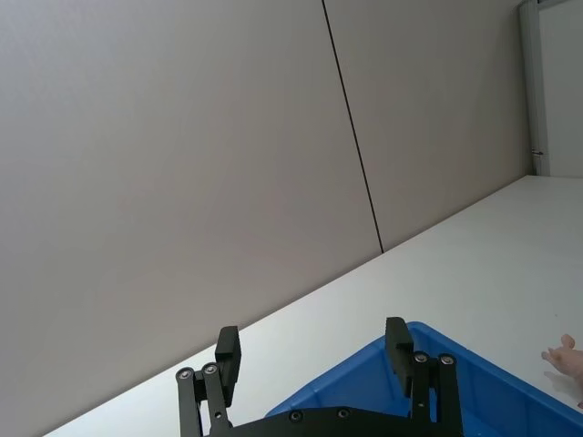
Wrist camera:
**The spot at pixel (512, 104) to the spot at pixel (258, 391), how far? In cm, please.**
68.3 centimetres

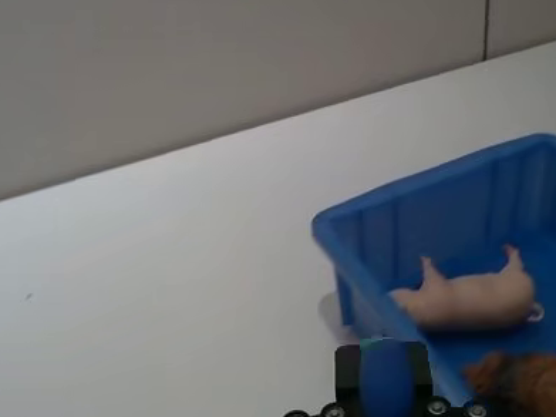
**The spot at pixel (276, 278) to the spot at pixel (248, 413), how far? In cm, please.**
9.2 centimetres

